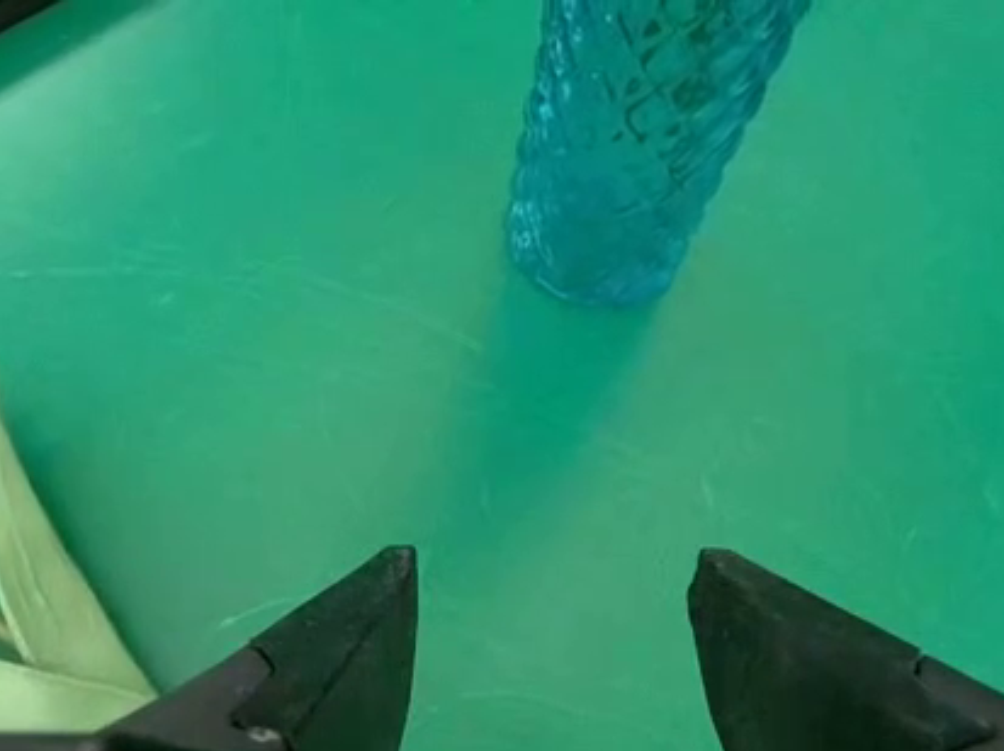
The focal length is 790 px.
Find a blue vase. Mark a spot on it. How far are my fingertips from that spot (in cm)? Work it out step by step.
Where the fingertips would meet: at (537, 582), depth ≈ 11.0 cm
Blue vase: at (655, 64), depth ≈ 15.5 cm
Forward = object depth - fingertip depth = 15.5 - 11.0 = 4.5 cm
Right of the fingertips ≈ 2.8 cm
Down from the fingertips ≈ -9.5 cm
Total distance = √(forward² + right² + down²) = √(4.5² + 2.8² + (-9.5)²) = 10.9 cm
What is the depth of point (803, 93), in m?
0.273
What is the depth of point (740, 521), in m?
0.199
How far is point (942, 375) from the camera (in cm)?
22.6
